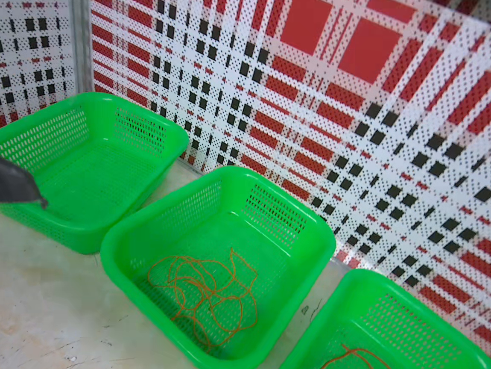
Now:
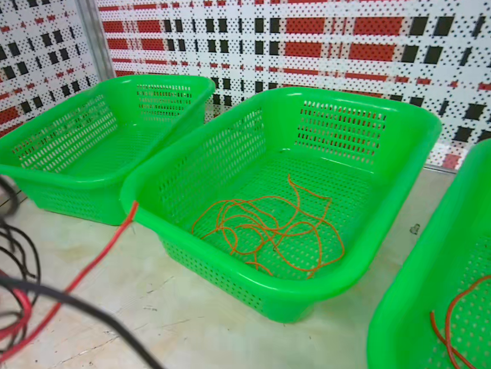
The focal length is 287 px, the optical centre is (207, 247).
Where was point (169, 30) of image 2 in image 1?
[157, 65]
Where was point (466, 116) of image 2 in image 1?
[356, 230]
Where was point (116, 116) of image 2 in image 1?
[89, 128]
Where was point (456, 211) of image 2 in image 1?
[323, 324]
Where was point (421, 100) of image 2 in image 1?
[333, 209]
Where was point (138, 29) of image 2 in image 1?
[127, 49]
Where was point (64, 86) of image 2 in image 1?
[37, 72]
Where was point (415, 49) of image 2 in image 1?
[336, 175]
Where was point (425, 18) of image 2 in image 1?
[346, 160]
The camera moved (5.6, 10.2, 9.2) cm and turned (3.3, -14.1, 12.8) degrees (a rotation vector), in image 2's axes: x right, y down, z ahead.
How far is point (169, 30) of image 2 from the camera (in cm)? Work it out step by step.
In image 1: (157, 65)
Lens distortion: small, but non-square pixels can throw off triangulation
Depth by eye ≈ 63.6 cm
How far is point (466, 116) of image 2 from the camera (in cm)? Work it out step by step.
In image 1: (356, 230)
Lens distortion: small, but non-square pixels can throw off triangulation
Depth by eye ≈ 44.6 cm
